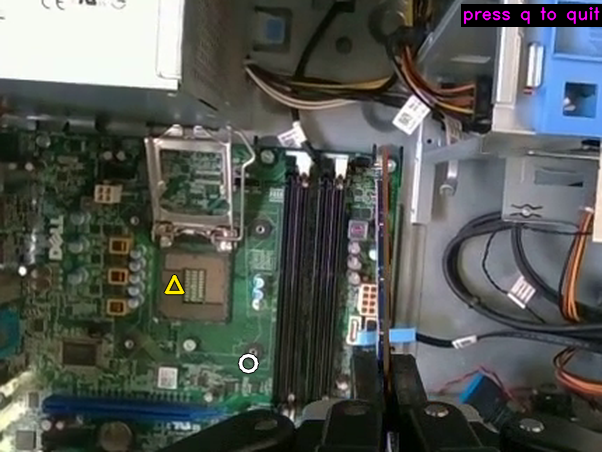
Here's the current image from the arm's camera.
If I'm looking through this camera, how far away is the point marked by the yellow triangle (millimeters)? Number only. 338
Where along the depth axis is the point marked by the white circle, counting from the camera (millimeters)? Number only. 343
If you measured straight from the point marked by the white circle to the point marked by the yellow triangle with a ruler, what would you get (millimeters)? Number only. 66
